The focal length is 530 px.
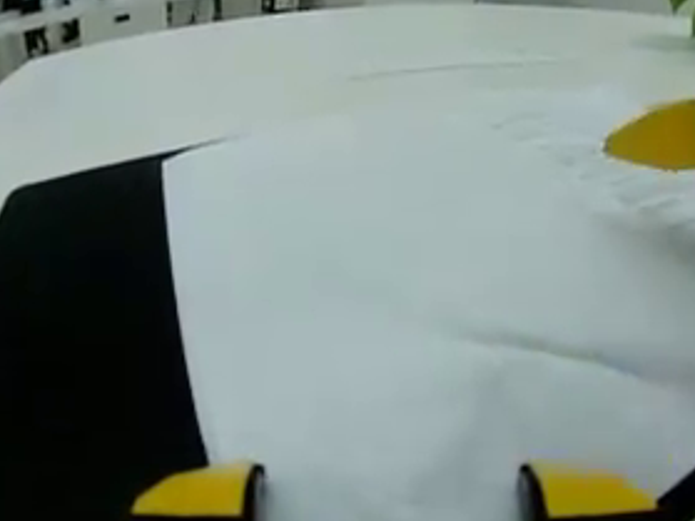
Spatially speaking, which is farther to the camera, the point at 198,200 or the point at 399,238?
the point at 198,200

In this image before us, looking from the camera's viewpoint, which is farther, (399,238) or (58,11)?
(58,11)

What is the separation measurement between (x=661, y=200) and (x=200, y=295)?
216 millimetres

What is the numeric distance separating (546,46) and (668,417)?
24.61 inches

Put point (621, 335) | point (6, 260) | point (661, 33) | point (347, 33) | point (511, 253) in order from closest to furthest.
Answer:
point (621, 335) < point (511, 253) < point (6, 260) < point (347, 33) < point (661, 33)

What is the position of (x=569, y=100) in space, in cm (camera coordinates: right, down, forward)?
(16.9, -12.2, 36.2)

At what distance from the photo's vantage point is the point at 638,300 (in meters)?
0.166

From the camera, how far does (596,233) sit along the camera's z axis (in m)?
0.204

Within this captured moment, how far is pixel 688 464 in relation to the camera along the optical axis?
0.361 ft

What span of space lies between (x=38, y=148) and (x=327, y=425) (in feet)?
1.178

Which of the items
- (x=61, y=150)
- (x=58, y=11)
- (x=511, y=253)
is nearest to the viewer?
(x=511, y=253)

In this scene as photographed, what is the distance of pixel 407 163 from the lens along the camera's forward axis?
0.909 feet

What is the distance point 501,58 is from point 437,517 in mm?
533

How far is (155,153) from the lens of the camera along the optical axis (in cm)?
33.0

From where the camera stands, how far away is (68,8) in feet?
6.887

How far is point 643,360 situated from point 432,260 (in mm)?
89

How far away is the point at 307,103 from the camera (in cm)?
40.3

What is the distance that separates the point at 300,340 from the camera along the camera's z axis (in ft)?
0.557

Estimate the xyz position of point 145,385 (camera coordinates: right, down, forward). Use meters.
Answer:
(-0.065, 0.040, 0.156)

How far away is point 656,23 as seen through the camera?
3.298ft

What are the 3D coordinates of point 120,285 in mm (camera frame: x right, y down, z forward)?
(-94, 11, 203)

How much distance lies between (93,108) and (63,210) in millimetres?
229

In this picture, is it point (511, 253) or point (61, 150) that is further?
point (61, 150)
